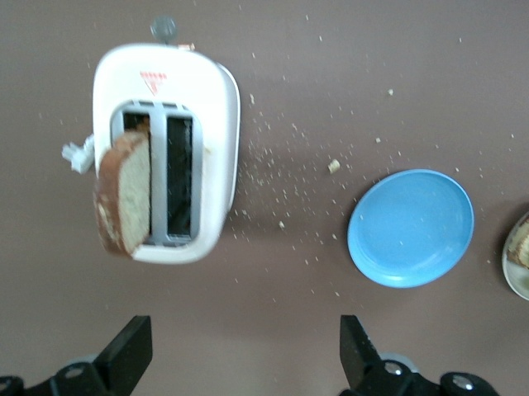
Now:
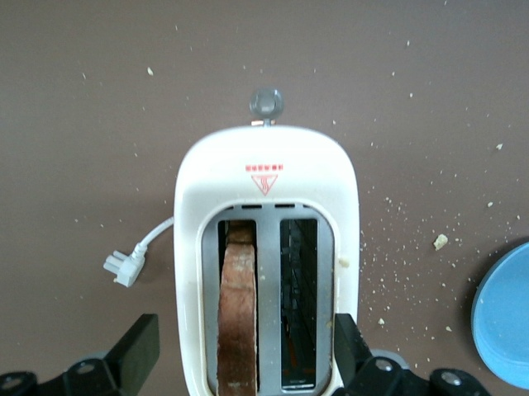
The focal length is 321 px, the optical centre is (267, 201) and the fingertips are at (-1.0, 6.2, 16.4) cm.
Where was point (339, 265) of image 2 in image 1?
[205, 152]
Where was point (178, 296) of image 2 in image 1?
[96, 164]
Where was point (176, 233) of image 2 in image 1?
[94, 117]
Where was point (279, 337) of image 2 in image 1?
[166, 200]
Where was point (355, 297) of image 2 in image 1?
[220, 179]
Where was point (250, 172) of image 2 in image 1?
[143, 77]
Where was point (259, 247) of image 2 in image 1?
[152, 135]
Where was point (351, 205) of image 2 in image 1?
[216, 110]
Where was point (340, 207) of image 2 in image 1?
[208, 110]
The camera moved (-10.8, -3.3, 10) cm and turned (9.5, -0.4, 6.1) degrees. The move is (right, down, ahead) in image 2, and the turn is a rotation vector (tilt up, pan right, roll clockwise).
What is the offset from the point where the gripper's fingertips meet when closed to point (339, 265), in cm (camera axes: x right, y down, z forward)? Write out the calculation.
Match in image 1: (205, 152)
Lens distortion: small
Corrected for the turn = (205, 152) rotated by (-9.5, 0.4, -6.1) degrees = (206, 212)
Shift in x = 206 - 339 = -133 px
Pixels from centre = 206 - 267 = -61 px
Depth = (focal length * move right - pixels from centre * move ahead) / shift = (321 * (-10.8) - (-61) * 10) / (-133) = (-3466.8 - (-610)) / (-133) = -2856.8 / (-133) = 21.5 cm
Right of the camera = (x - centre x) * depth / focal length = (339 - 267) * 21.5 / 321 = 4.8 cm
Down from the camera = (y - centre y) * depth / focal length = (265 - 201) * 21.5 / 321 = 4.3 cm
Offset = (right, down, depth) - fingertips = (4.8, 4.3, 21.5) - (-1.0, 6.2, 16.4) = (5.8, -1.9, 5.1) cm
Between the fingers? no
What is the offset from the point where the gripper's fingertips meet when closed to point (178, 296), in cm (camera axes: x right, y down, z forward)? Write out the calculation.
Match in image 1: (96, 164)
Lens distortion: small
Corrected for the turn = (96, 164) rotated by (-9.5, 0.4, -6.1) degrees = (99, 236)
Shift in x = 99 - 178 = -79 px
Pixels from centre = 99 - 267 = -168 px
Depth = (focal length * move right - pixels from centre * move ahead) / shift = (321 * (-10.8) - (-168) * 10) / (-79) = (-3466.8 - (-1680)) / (-79) = -1786.8 / (-79) = 22.6 cm
Right of the camera = (x - centre x) * depth / focal length = (178 - 267) * 22.6 / 321 = -6.3 cm
Down from the camera = (y - centre y) * depth / focal length = (296 - 201) * 22.6 / 321 = 6.7 cm
Offset = (right, down, depth) - fingertips = (-6.3, 6.7, 22.6) - (-1.0, 6.2, 16.4) = (-5.3, 0.5, 6.2) cm
Between the fingers? no
